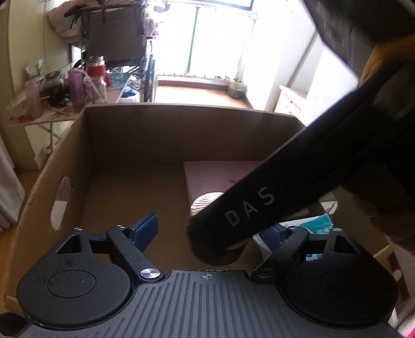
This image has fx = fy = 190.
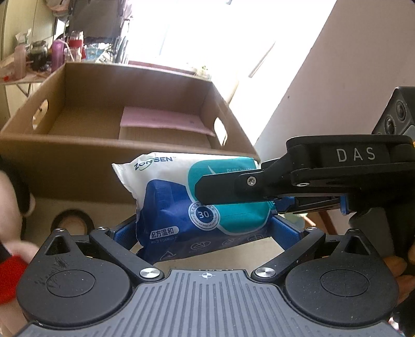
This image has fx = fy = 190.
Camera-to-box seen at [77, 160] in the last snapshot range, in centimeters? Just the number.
19.8
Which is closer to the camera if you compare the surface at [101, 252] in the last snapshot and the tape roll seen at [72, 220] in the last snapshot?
surface at [101, 252] in the last snapshot
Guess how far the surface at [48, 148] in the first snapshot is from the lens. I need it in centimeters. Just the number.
86.1
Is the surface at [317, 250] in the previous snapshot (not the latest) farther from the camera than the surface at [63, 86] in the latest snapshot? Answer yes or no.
no
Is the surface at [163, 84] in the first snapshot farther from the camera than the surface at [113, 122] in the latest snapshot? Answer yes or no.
yes
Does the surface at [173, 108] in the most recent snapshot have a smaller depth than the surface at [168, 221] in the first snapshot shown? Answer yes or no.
no
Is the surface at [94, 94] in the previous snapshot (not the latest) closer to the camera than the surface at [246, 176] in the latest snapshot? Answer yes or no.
no
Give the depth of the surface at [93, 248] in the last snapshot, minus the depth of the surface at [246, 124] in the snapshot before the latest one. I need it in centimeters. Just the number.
-18.3
